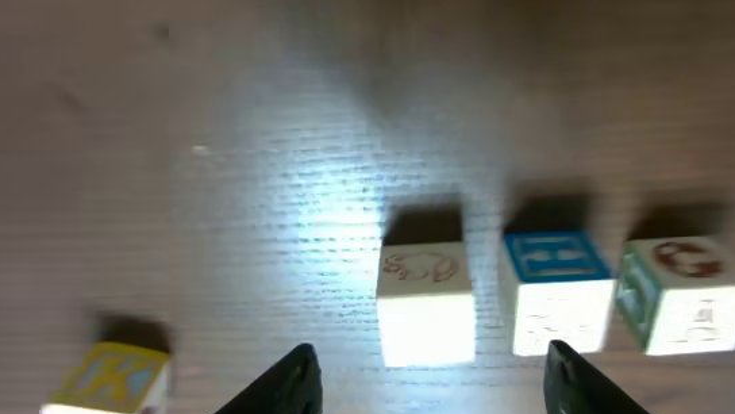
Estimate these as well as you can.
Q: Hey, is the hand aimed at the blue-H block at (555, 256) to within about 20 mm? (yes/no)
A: no
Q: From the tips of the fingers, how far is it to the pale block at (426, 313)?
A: About 46 mm straight-line.
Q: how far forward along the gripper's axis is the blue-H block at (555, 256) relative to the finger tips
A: Still 59 mm.
